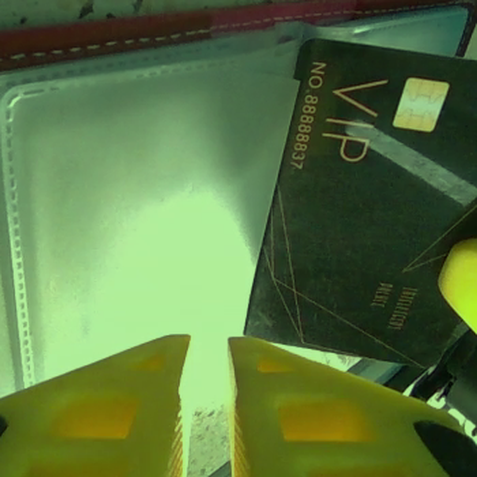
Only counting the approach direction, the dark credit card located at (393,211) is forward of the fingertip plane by 1.3 in.
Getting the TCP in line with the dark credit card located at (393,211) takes 1.6 in right and 0.4 in up.
